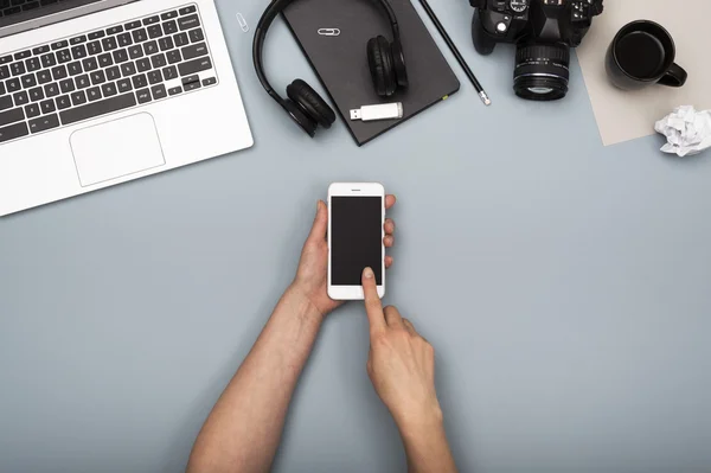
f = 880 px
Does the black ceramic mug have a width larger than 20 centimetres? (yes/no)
no
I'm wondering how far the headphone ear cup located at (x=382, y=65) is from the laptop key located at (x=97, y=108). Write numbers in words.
thirty-four centimetres
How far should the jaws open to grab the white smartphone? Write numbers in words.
six centimetres
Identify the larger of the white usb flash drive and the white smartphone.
the white smartphone
